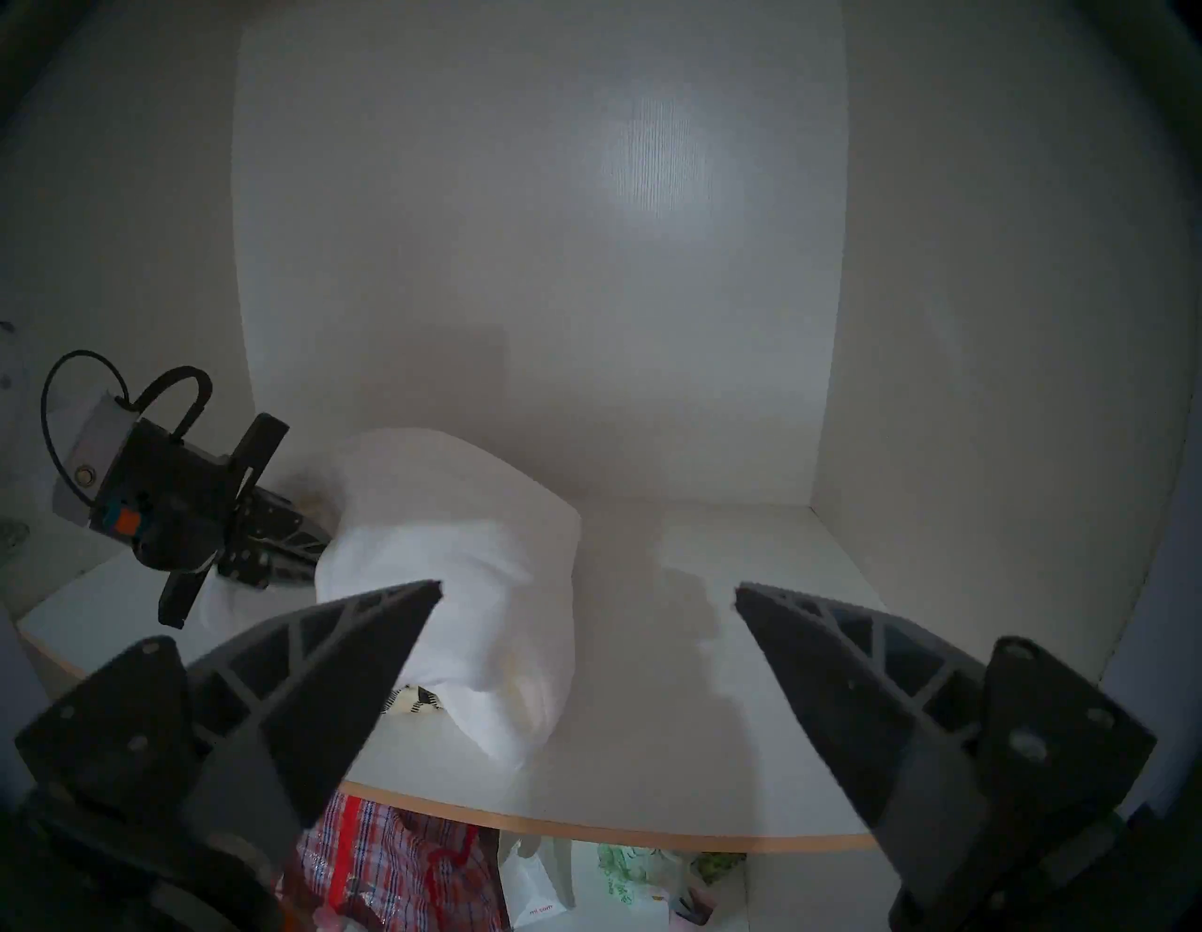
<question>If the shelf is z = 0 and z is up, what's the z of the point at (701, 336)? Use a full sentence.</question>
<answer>Relative to the shelf, the height of the point at (701, 336) is 25.3 centimetres.</answer>
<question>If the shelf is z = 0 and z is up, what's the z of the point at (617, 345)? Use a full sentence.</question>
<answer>The point at (617, 345) is 23.7 centimetres above the shelf.</answer>
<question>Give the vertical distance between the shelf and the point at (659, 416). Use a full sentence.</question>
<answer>The point at (659, 416) is 13.4 centimetres above the shelf.</answer>
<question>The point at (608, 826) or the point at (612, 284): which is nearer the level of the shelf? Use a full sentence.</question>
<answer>Of the point at (608, 826) and the point at (612, 284), the point at (608, 826) is lower.</answer>
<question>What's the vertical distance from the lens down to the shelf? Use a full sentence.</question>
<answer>The lens's height over the shelf is 27.6 centimetres.</answer>
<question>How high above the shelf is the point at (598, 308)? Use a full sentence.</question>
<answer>The point at (598, 308) is 29.0 centimetres above the shelf.</answer>
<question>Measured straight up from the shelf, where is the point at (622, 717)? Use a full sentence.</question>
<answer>Relative to the shelf, the height of the point at (622, 717) is 0.0 centimetres.</answer>
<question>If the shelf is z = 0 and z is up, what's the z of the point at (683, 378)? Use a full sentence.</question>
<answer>The point at (683, 378) is 19.1 centimetres above the shelf.</answer>
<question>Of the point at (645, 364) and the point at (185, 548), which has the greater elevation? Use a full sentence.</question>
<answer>Of the point at (645, 364) and the point at (185, 548), the point at (645, 364) is higher.</answer>
